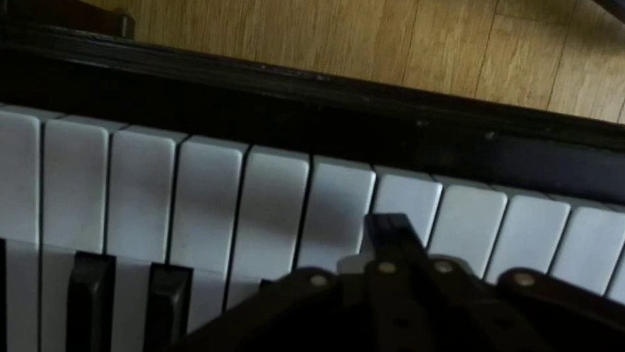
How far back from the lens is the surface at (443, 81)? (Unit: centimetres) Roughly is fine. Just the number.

90

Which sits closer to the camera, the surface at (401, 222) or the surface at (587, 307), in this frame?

surface at (587, 307)

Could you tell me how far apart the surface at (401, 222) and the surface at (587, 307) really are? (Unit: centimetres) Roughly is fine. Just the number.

6

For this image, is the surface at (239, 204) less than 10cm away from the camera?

no

